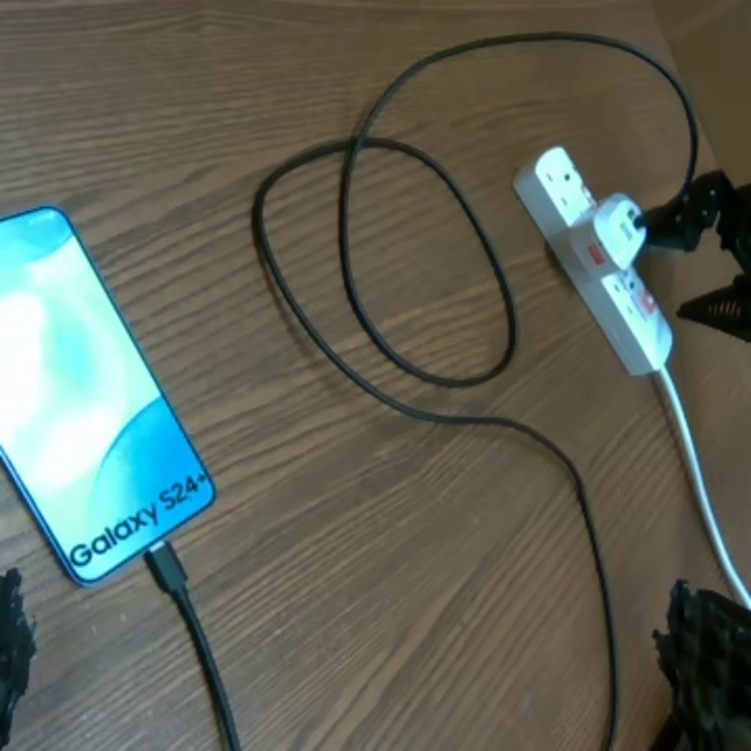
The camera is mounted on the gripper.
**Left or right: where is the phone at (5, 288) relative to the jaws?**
The answer is left.

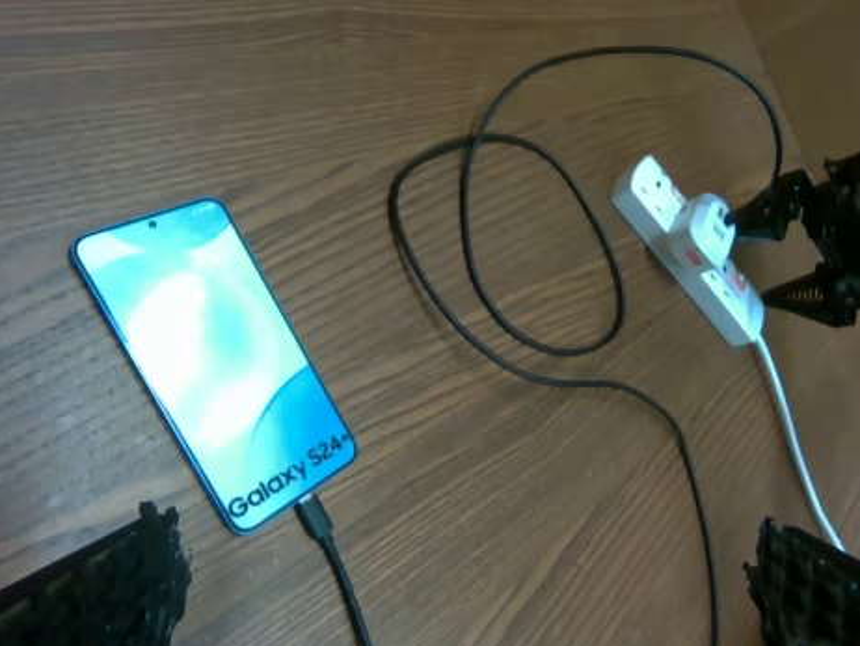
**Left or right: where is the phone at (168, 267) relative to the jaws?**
The answer is left.

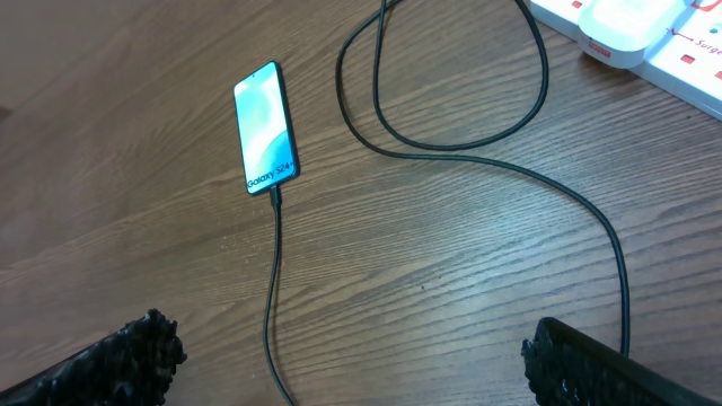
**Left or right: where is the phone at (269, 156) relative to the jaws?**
The answer is left.

